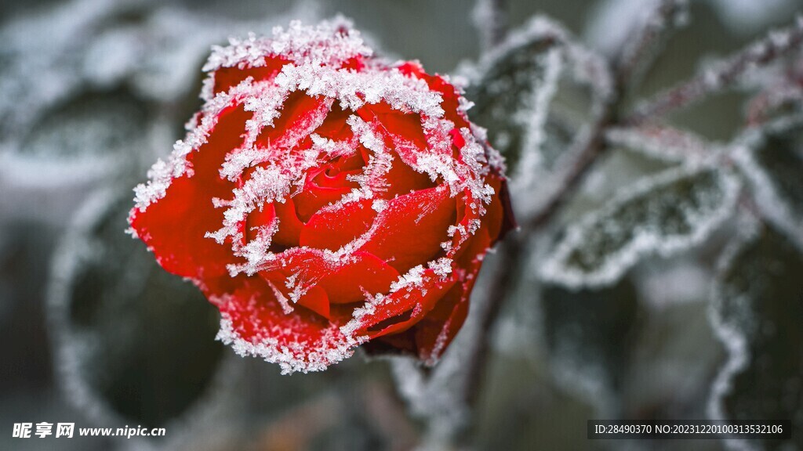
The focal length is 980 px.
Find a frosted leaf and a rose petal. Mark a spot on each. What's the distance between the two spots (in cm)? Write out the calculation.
Frosted leaf: pixel (118, 321), depth ≈ 21.4 cm
Rose petal: pixel (194, 207), depth ≈ 14.9 cm
Difference in the image plane ≈ 3.8 cm
Depth difference = 21.4 − 14.9 = 6.5 cm
Straight-line distance = √(difference in the image plane² + depth difference²) = √(3.8² + 6.5²) = 7.5 cm
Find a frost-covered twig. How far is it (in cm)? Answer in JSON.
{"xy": [493, 314], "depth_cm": 20.0}
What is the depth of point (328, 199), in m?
0.143
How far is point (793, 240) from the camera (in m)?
0.205
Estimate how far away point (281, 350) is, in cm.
14.4
